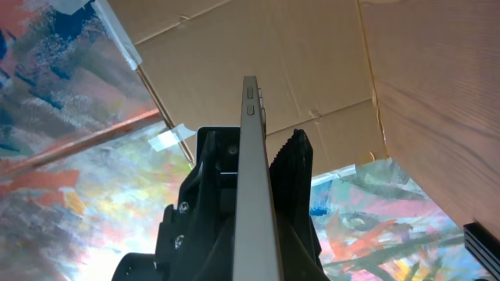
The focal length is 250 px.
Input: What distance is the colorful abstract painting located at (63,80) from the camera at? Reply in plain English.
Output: I'd say 73.0 centimeters.
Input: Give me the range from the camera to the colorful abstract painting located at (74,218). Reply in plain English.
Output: 96.1 centimeters.
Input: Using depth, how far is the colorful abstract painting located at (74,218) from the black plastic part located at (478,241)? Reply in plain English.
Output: Best guess: 118.9 centimeters.
